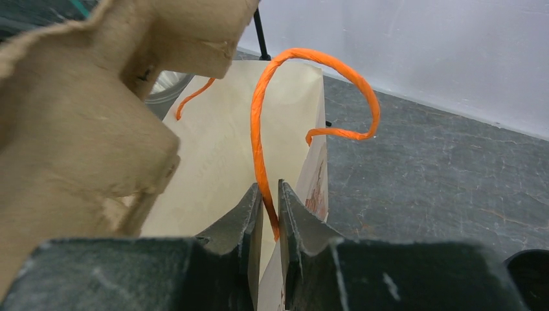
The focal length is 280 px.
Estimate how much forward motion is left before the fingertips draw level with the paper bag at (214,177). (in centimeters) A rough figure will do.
Roughly 9 centimeters

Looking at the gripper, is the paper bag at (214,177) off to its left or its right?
Left

